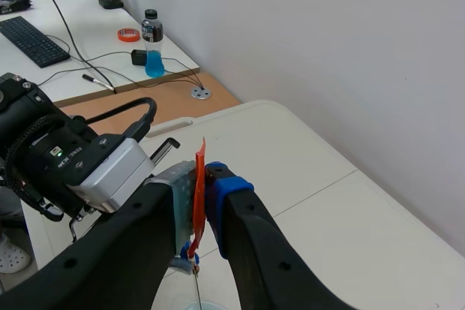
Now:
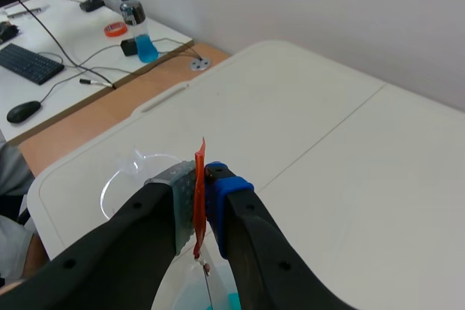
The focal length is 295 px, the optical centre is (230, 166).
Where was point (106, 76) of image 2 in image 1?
[109, 78]
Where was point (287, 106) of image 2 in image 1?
[274, 166]
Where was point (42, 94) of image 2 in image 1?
[41, 78]
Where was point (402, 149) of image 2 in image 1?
[357, 229]
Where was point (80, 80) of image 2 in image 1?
[83, 75]
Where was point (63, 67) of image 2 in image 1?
[69, 57]
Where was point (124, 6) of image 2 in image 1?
[146, 23]
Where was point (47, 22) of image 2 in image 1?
[62, 6]
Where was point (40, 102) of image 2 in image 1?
[38, 85]
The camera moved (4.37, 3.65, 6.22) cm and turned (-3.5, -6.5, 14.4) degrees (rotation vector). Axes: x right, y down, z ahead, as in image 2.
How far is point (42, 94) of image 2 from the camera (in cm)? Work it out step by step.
In image 1: (41, 78)
Lens distortion: small
Without the rotation = (41, 78) rotated by (3.5, 6.5, -14.4) degrees = (66, 108)
Shift in x = 66 - 42 = 24 px
Pixels from centre = 66 - 230 = -164 px
Depth = (focal length · move right - pixels from centre · move ahead) / shift = (295 · 4.37 - (-164) · 6.22) / 24 = (1289.15 - (-1020.08)) / 24 = 2309.23 / 24 = 96.2 cm
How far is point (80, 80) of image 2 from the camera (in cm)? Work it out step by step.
In image 1: (83, 75)
Lens distortion: small
Without the rotation = (83, 75) rotated by (3.5, 6.5, -14.4) degrees = (101, 95)
Shift in x = 101 - 80 = 21 px
Pixels from centre = 101 - 230 = -129 px
Depth = (focal length · move right - pixels from centre · move ahead) / shift = (295 · 4.37 - (-129) · 6.22) / 21 = (1289.15 - (-802.38)) / 21 = 2091.53 / 21 = 99.6 cm
